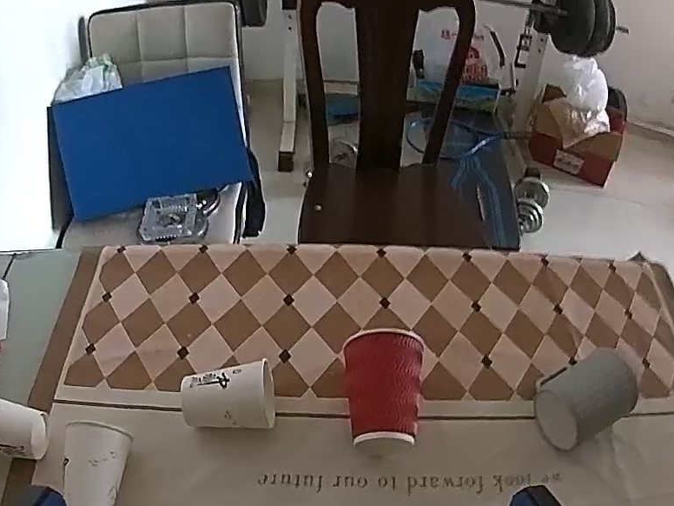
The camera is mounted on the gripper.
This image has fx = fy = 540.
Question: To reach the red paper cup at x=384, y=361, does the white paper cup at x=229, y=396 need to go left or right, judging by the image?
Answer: right

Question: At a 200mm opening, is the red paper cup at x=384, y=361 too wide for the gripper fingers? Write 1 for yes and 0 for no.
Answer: 0

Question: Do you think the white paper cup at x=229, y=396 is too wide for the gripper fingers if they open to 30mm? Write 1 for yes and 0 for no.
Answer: 1

